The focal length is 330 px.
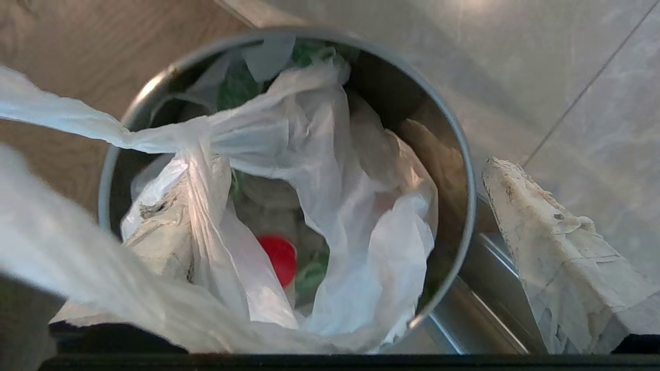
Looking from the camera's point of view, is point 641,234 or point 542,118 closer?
point 542,118

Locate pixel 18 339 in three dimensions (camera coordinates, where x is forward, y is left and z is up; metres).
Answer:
(0.502, 0.470, -0.227)

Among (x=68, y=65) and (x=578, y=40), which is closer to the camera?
(x=68, y=65)

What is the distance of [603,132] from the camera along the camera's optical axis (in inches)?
23.41

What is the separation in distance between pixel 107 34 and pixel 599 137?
790 millimetres

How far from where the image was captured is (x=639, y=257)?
726 millimetres

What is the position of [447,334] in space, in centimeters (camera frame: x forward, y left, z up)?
(53.7, -19.1, -23.7)

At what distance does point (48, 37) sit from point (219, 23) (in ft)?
0.639

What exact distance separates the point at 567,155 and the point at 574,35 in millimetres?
203

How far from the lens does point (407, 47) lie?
18.60 inches

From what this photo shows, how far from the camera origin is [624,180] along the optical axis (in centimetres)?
64.1

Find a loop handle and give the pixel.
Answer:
[103, 131]

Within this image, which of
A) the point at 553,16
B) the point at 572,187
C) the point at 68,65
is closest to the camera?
the point at 68,65

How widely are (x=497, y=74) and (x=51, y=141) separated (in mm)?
635

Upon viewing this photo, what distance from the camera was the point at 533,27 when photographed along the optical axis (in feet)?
1.655

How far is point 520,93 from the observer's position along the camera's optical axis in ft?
1.753

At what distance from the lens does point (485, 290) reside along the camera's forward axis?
1.655 feet

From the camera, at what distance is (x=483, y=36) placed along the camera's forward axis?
49.1cm
